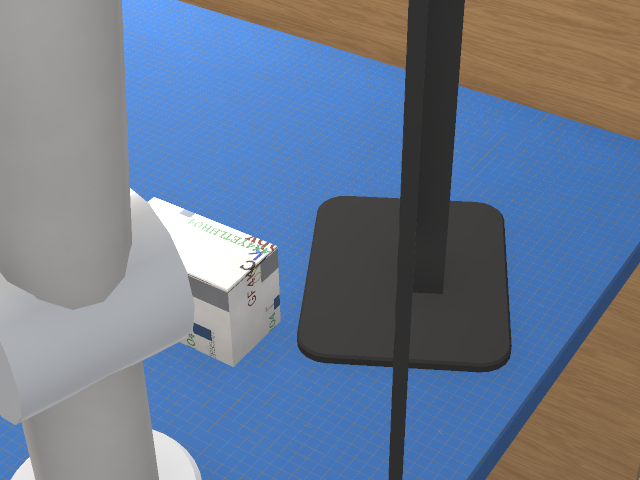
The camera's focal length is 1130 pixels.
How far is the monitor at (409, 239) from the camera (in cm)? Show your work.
Physical size ≈ 17.0 cm
Endpoints: (312, 245), (504, 234)
Size in pixels = √((504 - 312)² + (245 - 234)²) = 192 px
Depth = focal length · physical size / size in pixels = 1130 · 17.0 / 192 = 100.1 cm
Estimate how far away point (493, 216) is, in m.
1.02
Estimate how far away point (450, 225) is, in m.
1.01
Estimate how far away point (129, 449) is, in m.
0.68
